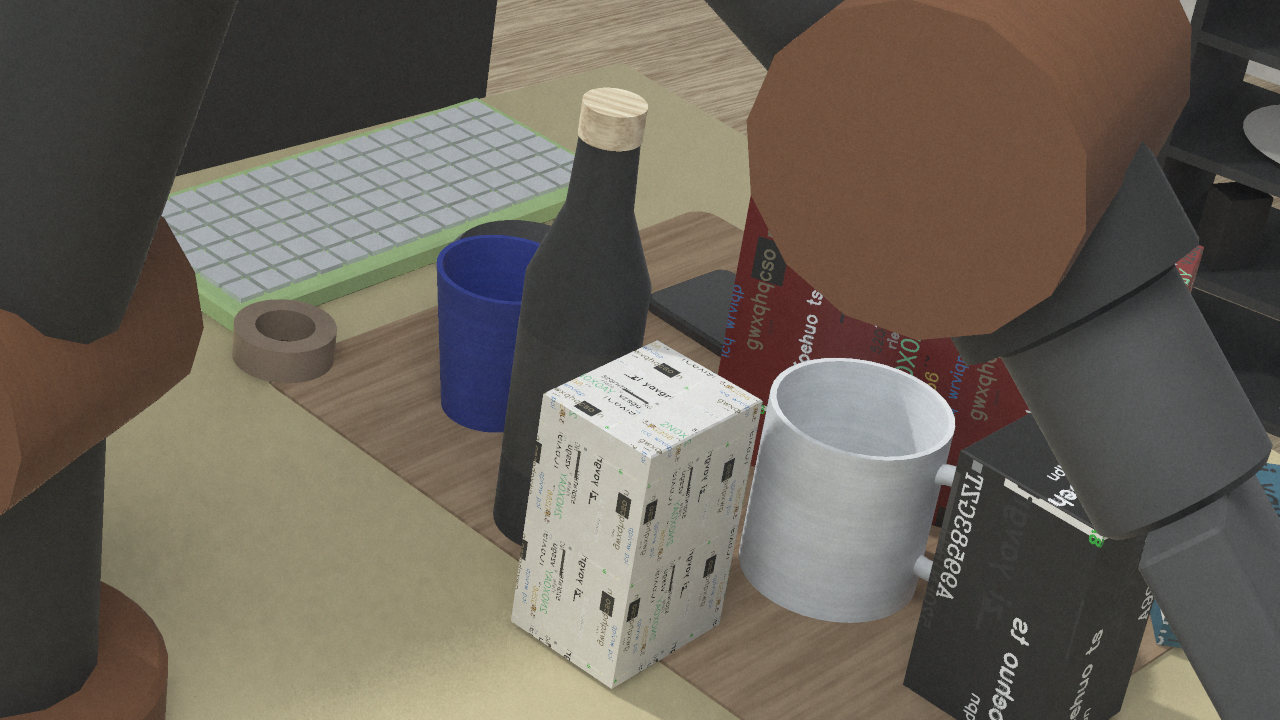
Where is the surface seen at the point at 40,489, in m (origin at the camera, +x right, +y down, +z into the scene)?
(-0.232, 0.050, 0.991)

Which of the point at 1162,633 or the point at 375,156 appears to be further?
the point at 375,156

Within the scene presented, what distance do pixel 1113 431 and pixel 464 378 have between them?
58.1cm

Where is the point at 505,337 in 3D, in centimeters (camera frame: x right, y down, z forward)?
(-6.8, -1.1, 129.5)

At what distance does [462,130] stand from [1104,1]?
85.6 centimetres

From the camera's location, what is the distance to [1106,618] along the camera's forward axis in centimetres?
113.7

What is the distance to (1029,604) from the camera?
3.708 feet

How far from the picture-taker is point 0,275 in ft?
3.04

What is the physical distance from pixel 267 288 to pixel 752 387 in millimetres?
278

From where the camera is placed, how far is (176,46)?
2.871 ft

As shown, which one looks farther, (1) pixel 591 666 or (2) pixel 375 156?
(2) pixel 375 156

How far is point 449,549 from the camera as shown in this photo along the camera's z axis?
1244mm

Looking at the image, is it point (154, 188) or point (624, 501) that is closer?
point (154, 188)

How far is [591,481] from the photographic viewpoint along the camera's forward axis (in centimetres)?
113.0

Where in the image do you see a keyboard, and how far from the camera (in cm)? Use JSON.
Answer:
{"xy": [363, 207], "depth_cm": 149.1}

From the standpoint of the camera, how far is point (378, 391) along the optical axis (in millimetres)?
1353

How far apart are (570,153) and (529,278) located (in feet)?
1.35

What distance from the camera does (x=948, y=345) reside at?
4.157 ft
